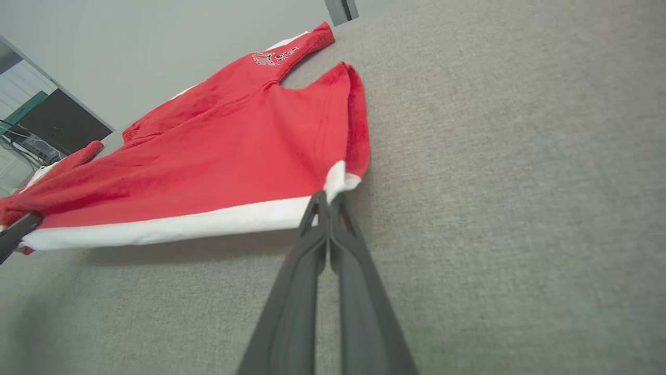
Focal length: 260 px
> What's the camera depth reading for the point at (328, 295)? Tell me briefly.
12.0 cm.
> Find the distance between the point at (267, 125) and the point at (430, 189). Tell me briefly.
About 13.7 cm.
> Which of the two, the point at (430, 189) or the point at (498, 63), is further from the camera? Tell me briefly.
The point at (498, 63), by depth.
